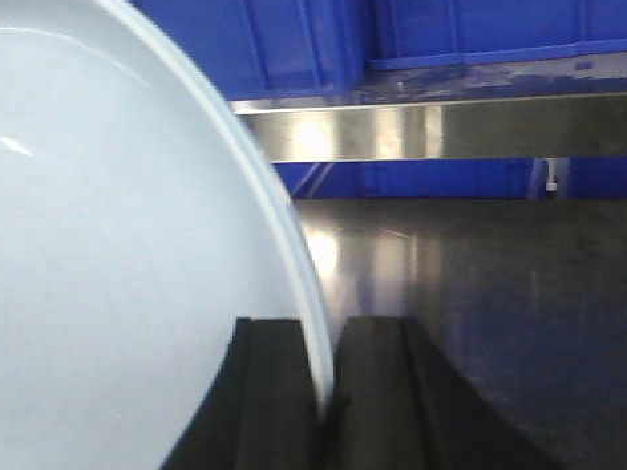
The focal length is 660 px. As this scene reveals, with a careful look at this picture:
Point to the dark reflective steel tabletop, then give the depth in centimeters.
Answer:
[524, 327], 49.0 centimeters

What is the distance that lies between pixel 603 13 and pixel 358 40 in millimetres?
250

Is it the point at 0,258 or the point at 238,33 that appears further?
the point at 238,33

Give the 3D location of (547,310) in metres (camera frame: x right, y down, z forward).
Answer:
(0.177, 0.056, 0.501)

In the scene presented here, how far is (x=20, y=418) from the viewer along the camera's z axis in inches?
6.05

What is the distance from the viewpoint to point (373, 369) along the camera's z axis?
0.101 metres

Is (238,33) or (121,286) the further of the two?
(238,33)

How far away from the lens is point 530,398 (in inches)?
17.59

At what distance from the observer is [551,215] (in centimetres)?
61.7

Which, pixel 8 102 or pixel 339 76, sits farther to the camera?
pixel 339 76

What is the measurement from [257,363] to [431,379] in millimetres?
27

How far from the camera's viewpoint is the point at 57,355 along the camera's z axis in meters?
0.150

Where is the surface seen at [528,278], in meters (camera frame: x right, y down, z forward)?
(0.175, 0.035, 0.540)

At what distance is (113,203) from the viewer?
14.0cm

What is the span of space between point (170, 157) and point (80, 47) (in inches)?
1.13

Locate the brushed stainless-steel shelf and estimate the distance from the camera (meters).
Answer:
[496, 126], 0.602 meters

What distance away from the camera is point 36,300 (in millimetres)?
150

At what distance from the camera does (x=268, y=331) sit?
111 millimetres

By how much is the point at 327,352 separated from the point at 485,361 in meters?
0.398
